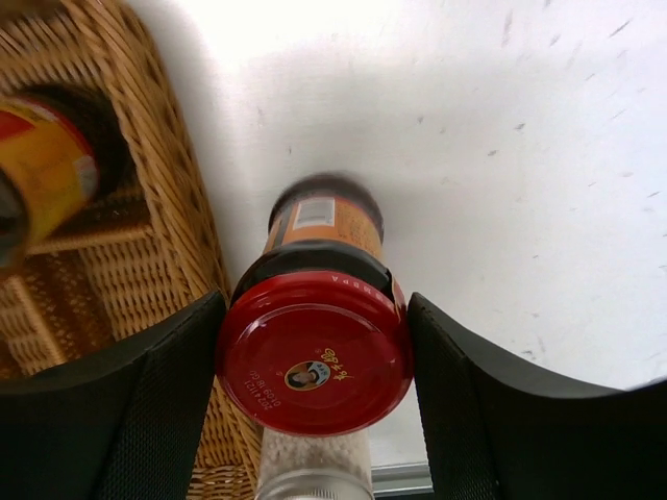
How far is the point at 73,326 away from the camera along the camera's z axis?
0.860 ft

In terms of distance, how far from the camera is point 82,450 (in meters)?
0.066

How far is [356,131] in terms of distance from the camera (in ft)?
0.818

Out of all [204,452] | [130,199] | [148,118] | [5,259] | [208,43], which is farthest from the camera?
[204,452]

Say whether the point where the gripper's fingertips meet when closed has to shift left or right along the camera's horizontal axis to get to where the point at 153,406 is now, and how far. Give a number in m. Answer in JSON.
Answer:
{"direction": "left", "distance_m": 0.034}

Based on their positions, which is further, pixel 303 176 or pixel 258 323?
pixel 303 176

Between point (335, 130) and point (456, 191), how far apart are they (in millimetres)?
90

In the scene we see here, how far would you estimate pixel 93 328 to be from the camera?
0.280 metres

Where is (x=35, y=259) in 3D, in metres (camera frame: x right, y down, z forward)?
(-0.174, 0.002, 0.236)

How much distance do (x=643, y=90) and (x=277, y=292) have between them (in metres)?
0.262

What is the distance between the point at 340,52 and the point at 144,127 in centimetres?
11.5

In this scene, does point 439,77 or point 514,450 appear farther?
point 439,77

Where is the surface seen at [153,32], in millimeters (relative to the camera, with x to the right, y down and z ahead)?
(-98, -122, 221)

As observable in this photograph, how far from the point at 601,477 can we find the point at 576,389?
2.1 centimetres

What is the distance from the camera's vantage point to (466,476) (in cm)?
8.4

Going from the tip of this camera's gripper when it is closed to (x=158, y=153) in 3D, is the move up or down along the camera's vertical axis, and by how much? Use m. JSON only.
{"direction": "up", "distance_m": 0.065}

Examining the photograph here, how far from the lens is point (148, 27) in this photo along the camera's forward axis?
21.9cm

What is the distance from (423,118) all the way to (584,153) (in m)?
0.109

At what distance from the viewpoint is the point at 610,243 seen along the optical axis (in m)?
0.291

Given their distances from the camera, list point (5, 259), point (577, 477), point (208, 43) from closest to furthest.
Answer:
point (577, 477) < point (5, 259) < point (208, 43)

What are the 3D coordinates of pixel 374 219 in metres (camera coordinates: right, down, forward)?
(0.026, -0.024, 0.261)

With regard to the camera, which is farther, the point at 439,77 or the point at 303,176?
the point at 303,176

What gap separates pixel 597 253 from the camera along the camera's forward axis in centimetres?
29.4

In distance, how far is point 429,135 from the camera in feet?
0.826

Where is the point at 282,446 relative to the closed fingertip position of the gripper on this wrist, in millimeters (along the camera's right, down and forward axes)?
(-19, 78, 53)

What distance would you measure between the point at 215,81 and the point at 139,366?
0.641ft

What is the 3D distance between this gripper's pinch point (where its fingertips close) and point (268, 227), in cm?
13.8
